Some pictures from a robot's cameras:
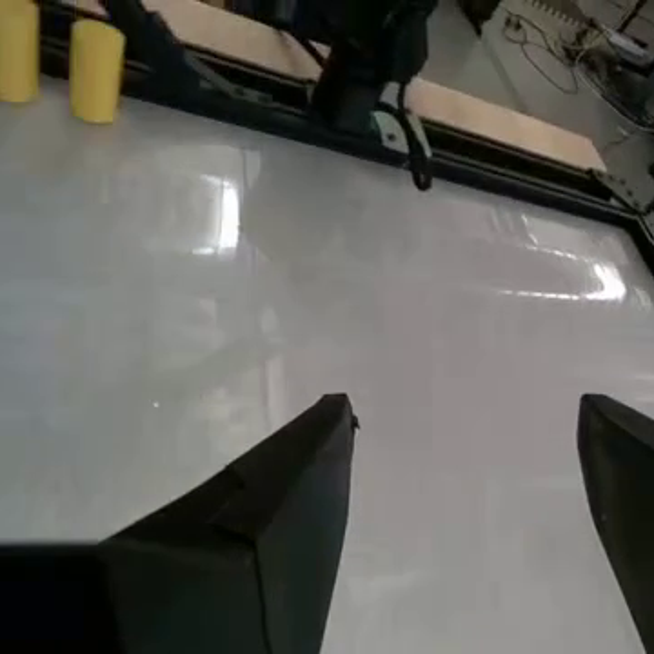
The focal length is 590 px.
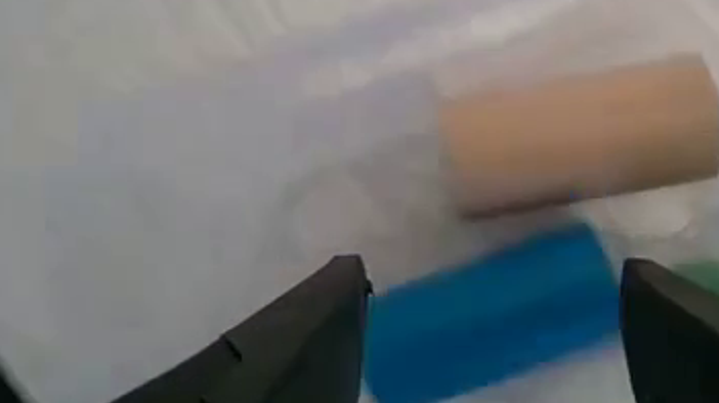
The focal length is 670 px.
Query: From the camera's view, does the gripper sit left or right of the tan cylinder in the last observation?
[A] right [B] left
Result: B
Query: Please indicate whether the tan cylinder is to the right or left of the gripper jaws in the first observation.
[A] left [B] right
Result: A
